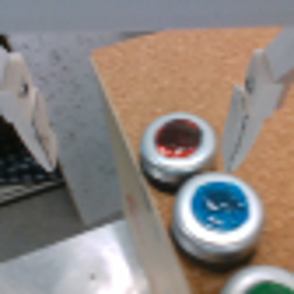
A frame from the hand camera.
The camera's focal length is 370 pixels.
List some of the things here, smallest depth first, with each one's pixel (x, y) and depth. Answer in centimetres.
1. blue silver round button: [218, 218]; 26.6 cm
2. blue silver round button: [173, 148]; 31.2 cm
3. red silver round button: [180, 138]; 31.8 cm

